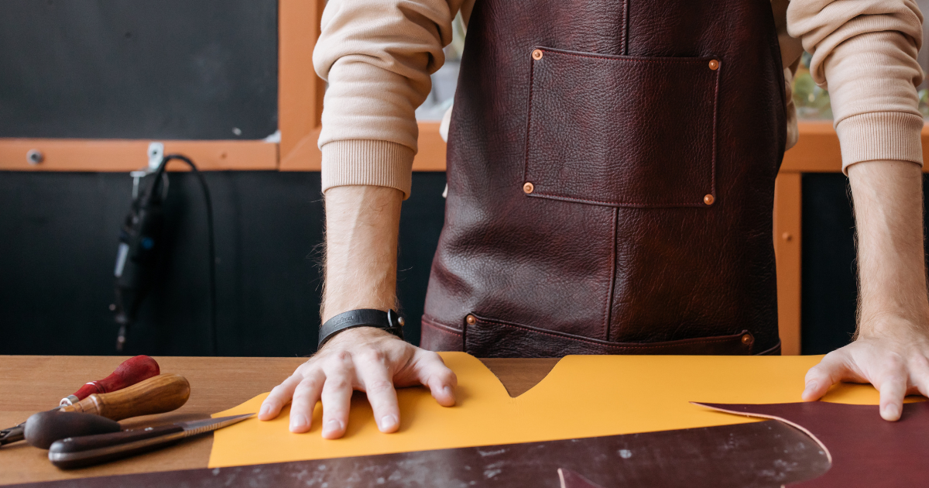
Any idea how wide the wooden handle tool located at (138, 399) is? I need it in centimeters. My estimate is 2.5 centimeters.
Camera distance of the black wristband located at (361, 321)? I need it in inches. Somewhere near 28.9 inches.
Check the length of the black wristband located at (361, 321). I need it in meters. It's 0.081 meters long.
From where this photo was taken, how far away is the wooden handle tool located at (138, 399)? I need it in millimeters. That's 599 millimeters.
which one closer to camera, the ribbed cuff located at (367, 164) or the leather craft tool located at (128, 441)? Going with the leather craft tool.
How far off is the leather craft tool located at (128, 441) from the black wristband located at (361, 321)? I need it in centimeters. Approximately 24.5 centimeters.
